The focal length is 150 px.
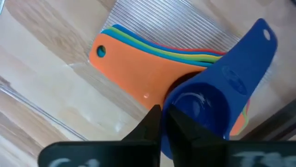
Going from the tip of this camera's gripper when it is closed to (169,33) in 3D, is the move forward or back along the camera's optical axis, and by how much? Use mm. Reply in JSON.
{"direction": "forward", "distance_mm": 68}

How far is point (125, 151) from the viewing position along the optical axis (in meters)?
0.04

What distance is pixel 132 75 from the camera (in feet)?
0.41

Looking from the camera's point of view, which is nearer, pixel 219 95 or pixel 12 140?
pixel 219 95

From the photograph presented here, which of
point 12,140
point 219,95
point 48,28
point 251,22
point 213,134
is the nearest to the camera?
point 213,134

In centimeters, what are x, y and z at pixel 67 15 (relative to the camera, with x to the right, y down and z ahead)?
(-10.2, -8.7, 18.5)

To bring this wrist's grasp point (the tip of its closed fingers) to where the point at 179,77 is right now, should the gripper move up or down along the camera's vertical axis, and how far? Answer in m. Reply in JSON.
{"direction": "up", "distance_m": 0.025}

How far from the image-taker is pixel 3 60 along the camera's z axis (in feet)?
0.68

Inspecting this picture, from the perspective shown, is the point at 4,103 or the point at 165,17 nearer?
the point at 165,17

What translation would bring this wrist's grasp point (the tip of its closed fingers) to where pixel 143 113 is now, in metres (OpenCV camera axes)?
(-0.018, 0.020, 0.096)

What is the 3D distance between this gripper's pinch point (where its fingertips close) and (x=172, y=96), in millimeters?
14

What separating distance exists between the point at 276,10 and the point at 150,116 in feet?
0.61

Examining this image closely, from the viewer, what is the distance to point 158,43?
7.12 inches

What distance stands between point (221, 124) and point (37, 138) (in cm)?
26.6

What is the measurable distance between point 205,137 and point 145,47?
0.08m

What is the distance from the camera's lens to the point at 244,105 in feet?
0.37

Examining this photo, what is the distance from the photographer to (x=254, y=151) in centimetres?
3.5

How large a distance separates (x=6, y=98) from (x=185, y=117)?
0.894 ft

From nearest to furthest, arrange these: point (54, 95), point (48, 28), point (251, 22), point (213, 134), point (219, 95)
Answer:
1. point (213, 134)
2. point (219, 95)
3. point (251, 22)
4. point (48, 28)
5. point (54, 95)

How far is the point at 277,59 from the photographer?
0.566 feet

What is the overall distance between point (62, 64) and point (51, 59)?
0.66 inches

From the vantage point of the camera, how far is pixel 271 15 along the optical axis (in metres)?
0.16

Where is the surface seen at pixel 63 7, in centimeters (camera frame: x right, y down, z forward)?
(-10.7, -9.6, 18.4)

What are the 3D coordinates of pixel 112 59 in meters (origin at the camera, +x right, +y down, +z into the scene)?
(-0.031, -0.022, 0.126)

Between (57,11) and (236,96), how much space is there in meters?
0.22

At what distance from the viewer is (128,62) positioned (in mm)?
124

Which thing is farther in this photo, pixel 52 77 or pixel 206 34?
pixel 52 77
